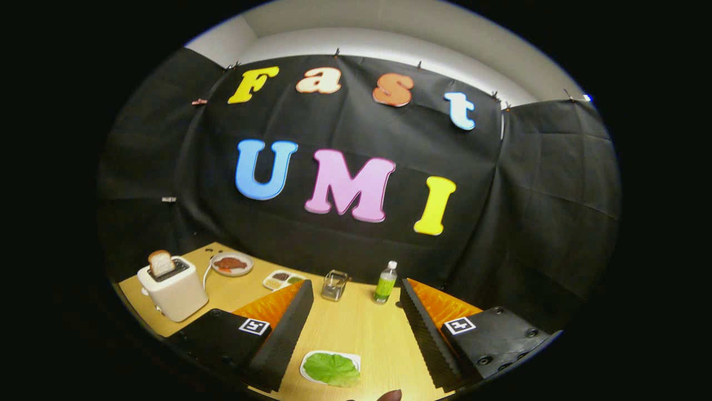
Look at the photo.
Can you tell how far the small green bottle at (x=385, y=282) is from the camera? 59.5 centimeters
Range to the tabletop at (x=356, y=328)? 45.3 centimeters
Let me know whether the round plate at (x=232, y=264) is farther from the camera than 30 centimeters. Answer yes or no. yes
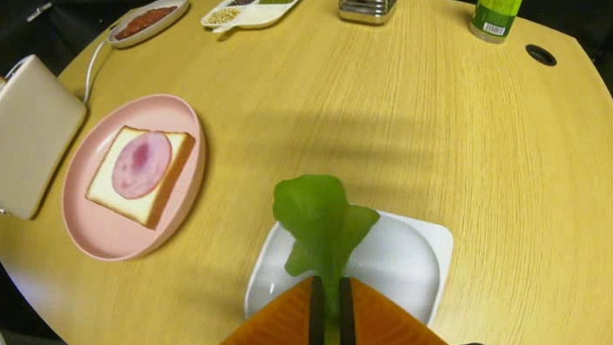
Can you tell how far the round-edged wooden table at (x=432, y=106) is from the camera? 27.4 centimeters
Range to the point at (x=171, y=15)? 44.3 centimeters
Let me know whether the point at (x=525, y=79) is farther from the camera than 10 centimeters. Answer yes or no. yes
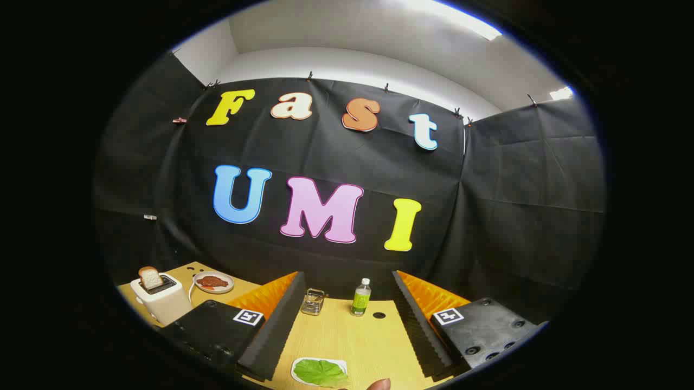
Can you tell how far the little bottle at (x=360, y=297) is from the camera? 57.8 centimeters
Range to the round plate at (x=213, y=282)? 53.4 centimeters
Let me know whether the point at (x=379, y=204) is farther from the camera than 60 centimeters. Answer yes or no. yes
